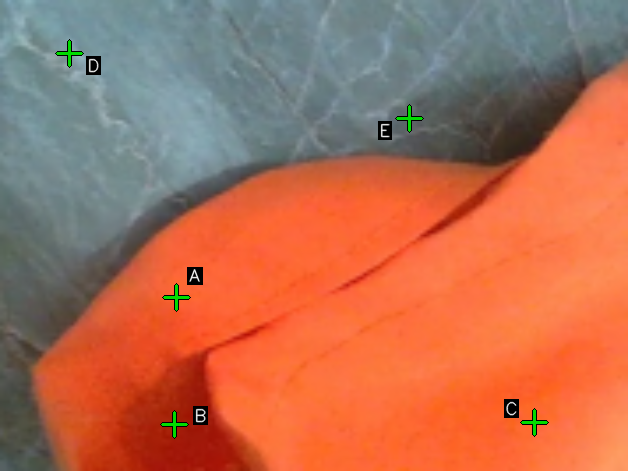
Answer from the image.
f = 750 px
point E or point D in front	Point D
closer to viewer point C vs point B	Point B
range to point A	100mm
